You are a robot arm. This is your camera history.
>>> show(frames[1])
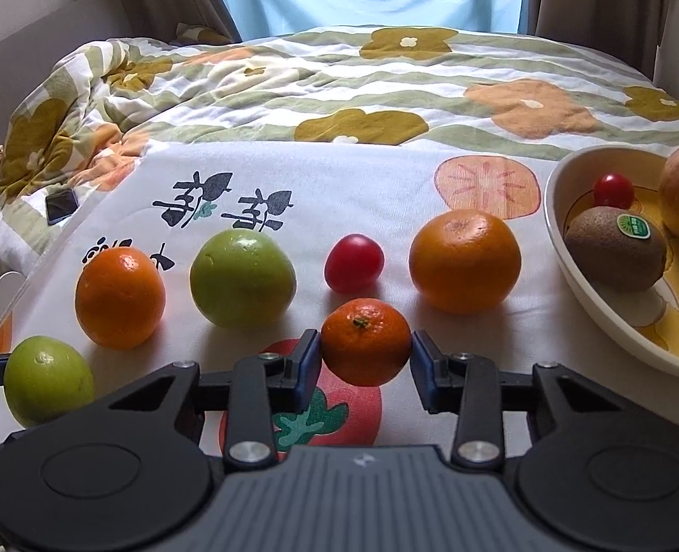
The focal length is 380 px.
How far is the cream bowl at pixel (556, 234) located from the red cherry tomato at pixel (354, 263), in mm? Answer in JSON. {"answer_mm": 111}
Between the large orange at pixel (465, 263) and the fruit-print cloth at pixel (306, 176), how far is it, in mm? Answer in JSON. {"answer_mm": 167}
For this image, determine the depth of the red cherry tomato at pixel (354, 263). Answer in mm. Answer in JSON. {"answer_mm": 211}
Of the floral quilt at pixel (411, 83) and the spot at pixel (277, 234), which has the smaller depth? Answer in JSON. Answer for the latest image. {"answer": "spot at pixel (277, 234)"}
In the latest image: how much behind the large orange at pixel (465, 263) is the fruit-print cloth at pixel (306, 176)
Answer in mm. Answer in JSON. {"answer_mm": 123}
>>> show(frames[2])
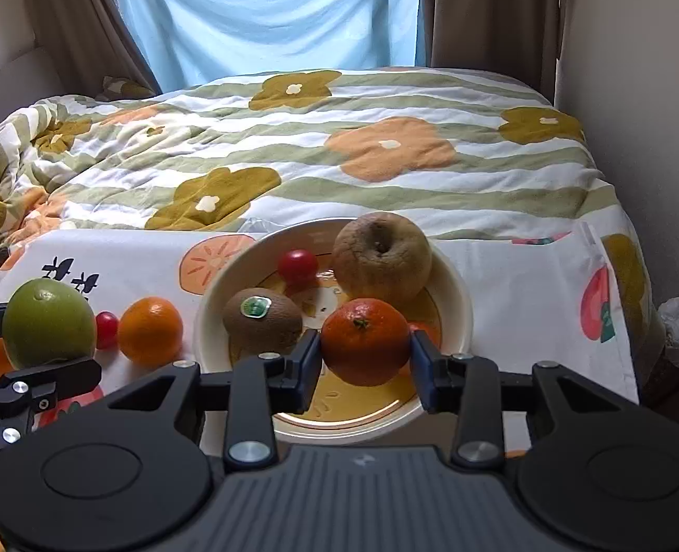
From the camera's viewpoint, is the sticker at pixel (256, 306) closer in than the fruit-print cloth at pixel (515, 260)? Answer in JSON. {"answer": true}
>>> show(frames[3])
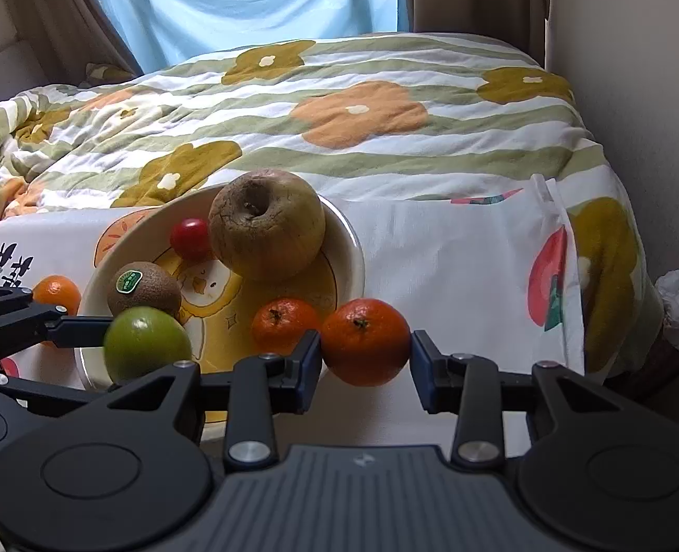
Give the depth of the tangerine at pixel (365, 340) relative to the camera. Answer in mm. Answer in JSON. {"answer_mm": 127}
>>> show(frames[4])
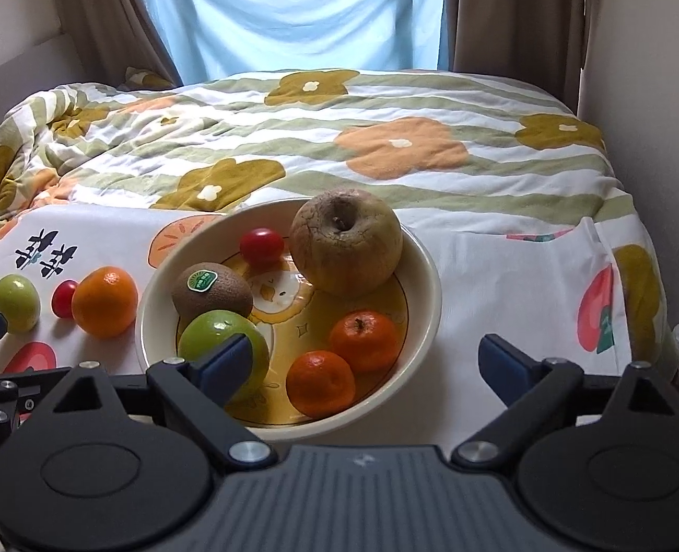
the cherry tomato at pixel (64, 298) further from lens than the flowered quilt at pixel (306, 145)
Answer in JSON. {"answer": false}
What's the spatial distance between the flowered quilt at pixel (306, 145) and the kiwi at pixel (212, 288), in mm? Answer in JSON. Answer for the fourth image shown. {"answer_mm": 656}
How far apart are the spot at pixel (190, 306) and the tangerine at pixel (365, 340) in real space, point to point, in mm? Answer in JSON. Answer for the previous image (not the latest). {"answer_mm": 171}
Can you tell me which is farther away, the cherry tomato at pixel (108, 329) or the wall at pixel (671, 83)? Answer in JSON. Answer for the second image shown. {"answer": "wall"}
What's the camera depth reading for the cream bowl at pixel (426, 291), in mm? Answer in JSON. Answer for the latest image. {"answer_mm": 238}
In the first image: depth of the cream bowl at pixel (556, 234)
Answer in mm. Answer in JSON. {"answer_mm": 183}
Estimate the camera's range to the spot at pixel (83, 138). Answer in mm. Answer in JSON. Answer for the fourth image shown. {"answer_mm": 1017}
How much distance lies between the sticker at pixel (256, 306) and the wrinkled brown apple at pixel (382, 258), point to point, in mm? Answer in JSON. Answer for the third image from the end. {"answer_mm": 94}
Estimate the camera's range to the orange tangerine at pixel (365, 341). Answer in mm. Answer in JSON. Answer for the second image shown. {"answer_mm": 127}
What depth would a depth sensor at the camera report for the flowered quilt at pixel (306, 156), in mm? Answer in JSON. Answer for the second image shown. {"answer_mm": 824}
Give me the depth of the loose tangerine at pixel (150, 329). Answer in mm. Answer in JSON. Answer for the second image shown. {"answer_mm": 270}
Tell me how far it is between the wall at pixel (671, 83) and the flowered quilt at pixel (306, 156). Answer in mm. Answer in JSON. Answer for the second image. {"answer_mm": 856}
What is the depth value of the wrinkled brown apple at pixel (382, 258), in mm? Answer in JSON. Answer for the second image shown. {"answer_mm": 265}
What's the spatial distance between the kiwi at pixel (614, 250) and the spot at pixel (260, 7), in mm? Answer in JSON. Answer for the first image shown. {"answer_mm": 1661}
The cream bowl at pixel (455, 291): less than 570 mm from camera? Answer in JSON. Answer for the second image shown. {"answer": true}
